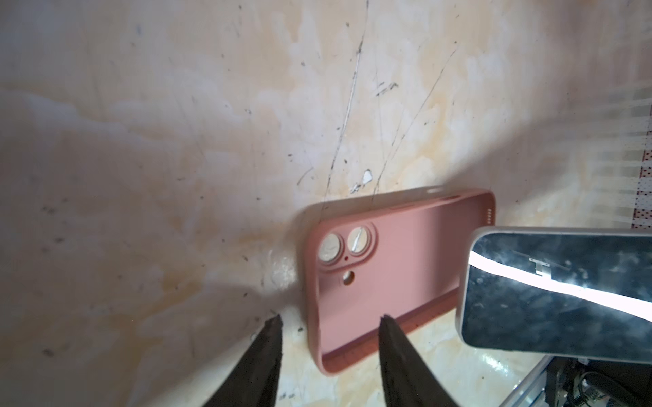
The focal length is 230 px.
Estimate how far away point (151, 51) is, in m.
0.074
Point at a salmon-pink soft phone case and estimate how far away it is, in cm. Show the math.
Location: (397, 276)
Edges: (388, 208), (414, 328)
Size in pixels = √((414 − 388)² + (328 − 208)²) = 123 px
Actual size ≈ 7.7 cm
Distance = focal length × actual size ÷ size in pixels = 230 × 7.7 ÷ 123 = 14.4 cm
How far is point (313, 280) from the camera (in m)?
0.108
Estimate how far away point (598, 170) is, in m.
0.297
